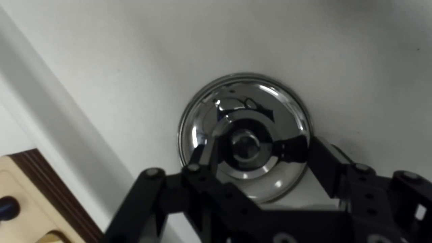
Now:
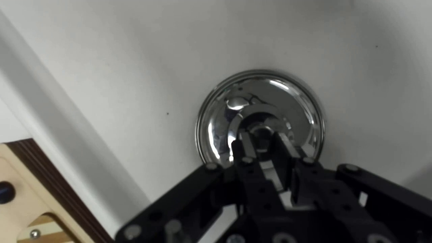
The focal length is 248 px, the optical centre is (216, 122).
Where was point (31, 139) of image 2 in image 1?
[36, 149]
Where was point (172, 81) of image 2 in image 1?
[186, 89]
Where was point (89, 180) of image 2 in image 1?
[97, 196]
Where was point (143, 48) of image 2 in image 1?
[156, 53]
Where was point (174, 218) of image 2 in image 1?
on the gripper
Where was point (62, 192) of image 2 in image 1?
[69, 208]
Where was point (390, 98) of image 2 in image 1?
[429, 109]
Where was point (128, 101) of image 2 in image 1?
[139, 110]
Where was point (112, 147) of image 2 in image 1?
[122, 159]
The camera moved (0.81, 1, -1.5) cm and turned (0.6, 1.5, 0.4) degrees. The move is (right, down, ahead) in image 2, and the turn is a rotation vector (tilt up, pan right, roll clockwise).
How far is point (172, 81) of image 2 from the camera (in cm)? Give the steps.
Same point in image 1: (186, 89)
Lens distortion: small
Without the rotation = (186, 89) rotated by (-0.6, -1.5, -0.4) degrees = (179, 92)
Parallax in y = 92 - 81 = 11 px
Pixels from centre = 92 - 122 = -30 px
Depth = (focal length · move down - pixels from centre · move ahead) / parallax = (248 · 1 - (-30) · (-1.5)) / 11 = (248 - 45) / 11 = 203 / 11 = 18.5 cm
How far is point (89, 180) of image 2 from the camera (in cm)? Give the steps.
Same point in image 1: (97, 196)
Lens distortion: small
Without the rotation = (97, 196) rotated by (-0.6, -1.5, -0.4) degrees = (89, 201)
Parallax in y = 201 - 180 = 21 px
Pixels from centre = 201 - 122 = 79 px
Depth = (focal length · move down - pixels from centre · move ahead) / parallax = (248 · 1 - 79 · (-1.5)) / 21 = (248 - (-118.5)) / 21 = 366.5 / 21 = 17.5 cm
